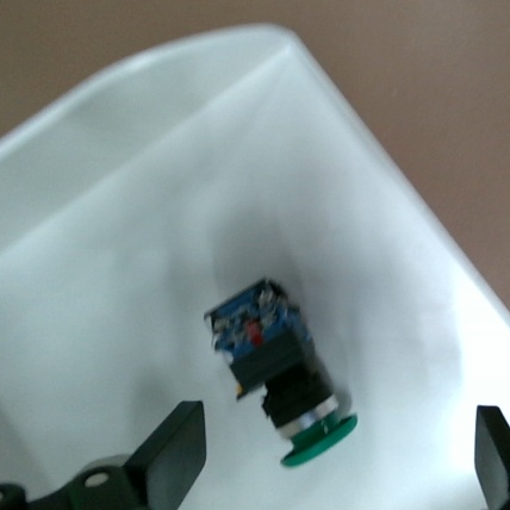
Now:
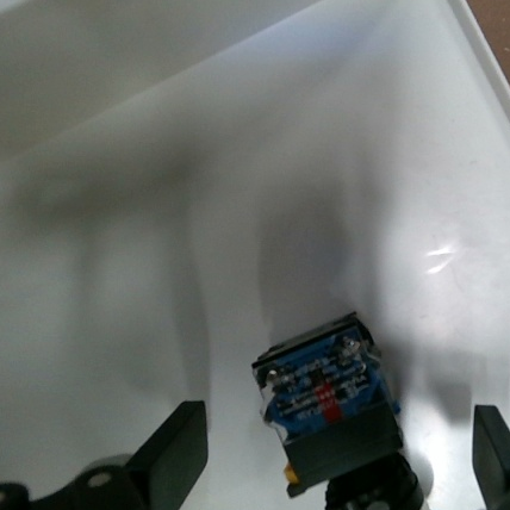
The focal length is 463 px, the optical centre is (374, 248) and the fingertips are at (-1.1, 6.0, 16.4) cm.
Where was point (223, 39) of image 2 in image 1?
[166, 125]
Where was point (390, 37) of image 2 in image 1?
[278, 105]
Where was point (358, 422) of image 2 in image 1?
[274, 343]
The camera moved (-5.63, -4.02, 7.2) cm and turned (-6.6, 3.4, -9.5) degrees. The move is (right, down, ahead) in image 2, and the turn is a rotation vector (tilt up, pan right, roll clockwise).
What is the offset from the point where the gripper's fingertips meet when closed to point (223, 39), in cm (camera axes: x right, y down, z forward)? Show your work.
In image 1: (166, 125)
Lens distortion: small
With the camera's turn undone = (166, 125) rotated by (6.6, -3.4, 9.5) degrees = (152, 23)
Shift in x = 152 - 223 = -71 px
Pixels from centre = 152 - 374 = -222 px
Depth = (focal length · move right - pixels from centre · move ahead) / shift = (463 · (-5.63) - (-222) · 7.2) / (-71) = (-2606.69 - (-1598.4)) / (-71) = -1008.29 / (-71) = 14.2 cm
Right of the camera = (x - centre x) · depth / focal length = (223 - 374) · 14.2 / 463 = -4.6 cm
Down from the camera = (y - centre y) · depth / focal length = (39 - 248) · 14.2 / 463 = -6.4 cm
From the fingertips = (right, down, depth) - fingertips = (-4.6, -6.4, 14.2) - (-1.1, 6.0, 16.4) = (-3.5, -12.4, -2.2) cm
If I closed now, would that point be between the fingertips? no
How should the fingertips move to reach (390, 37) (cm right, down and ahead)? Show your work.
In image 1: (278, 105)
Lens distortion: small
With the camera's turn undone = (278, 105) rotated by (6.6, -3.4, 9.5) degrees = (275, 25)
Shift in x = 275 - 390 = -115 px
Pixels from centre = 275 - 374 = -99 px
Depth = (focal length · move right - pixels from centre · move ahead) / shift = (463 · (-5.63) - (-99) · 7.2) / (-115) = (-2606.69 - (-712.8)) / (-115) = -1893.89 / (-115) = 16.5 cm
Right of the camera = (x - centre x) · depth / focal length = (390 - 374) · 16.5 / 463 = 0.6 cm
Down from the camera = (y - centre y) · depth / focal length = (37 - 248) · 16.5 / 463 = -7.5 cm
From the fingertips = (right, down, depth) - fingertips = (0.6, -7.5, 16.5) - (-1.1, 6.0, 16.4) = (1.7, -13.5, 0.1) cm
If I closed now, would that point be between the fingertips? no
